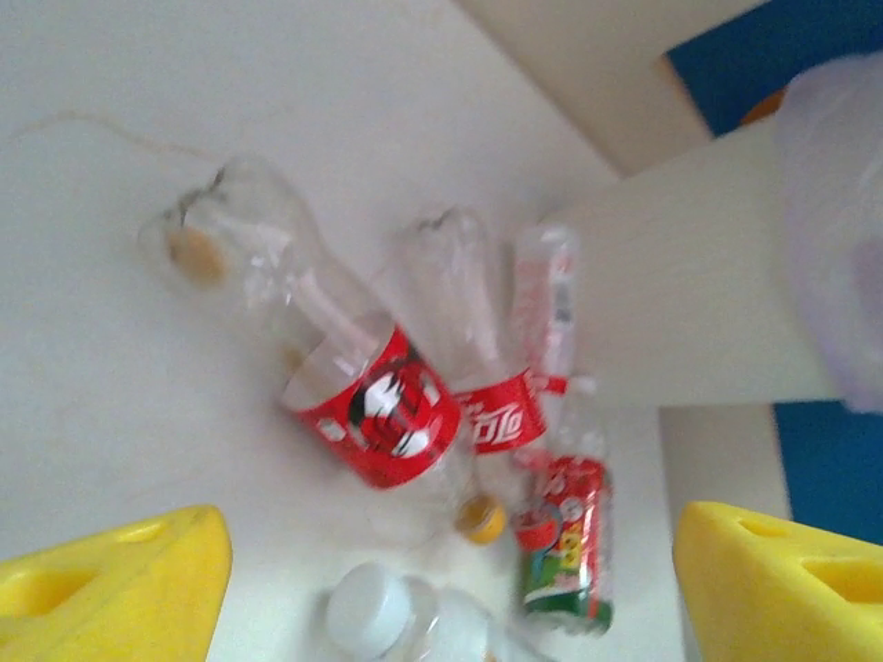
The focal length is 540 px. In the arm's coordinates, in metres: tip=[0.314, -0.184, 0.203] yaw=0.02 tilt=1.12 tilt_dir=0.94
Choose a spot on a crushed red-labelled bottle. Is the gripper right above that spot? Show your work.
Crushed red-labelled bottle: pixel (237, 247)
Where the gripper would land: (67, 531)
Error right in the image ≈ 0.023 m
Error up in the image ≈ 0.112 m
Image right, in the arm's axes = (cos(yaw), sin(yaw)) = (cos(0.02), sin(0.02)) = (1.000, 0.020)
Image up, in the arm's axes = (-sin(yaw), cos(yaw)) = (-0.020, 1.000)
Move = error right × image right + error up × image up = 0.023 × (1.000, 0.020) + 0.112 × (-0.020, 1.000) = (0.021, 0.112) m
Target = tip + move = (0.314, -0.184) + (0.021, 0.112) = (0.335, -0.072) m
Length of the move = √(0.021² + 0.112²) = 0.114 m
Lined up (within 0.02 m)? 0.114 ≥ 0.02, so no
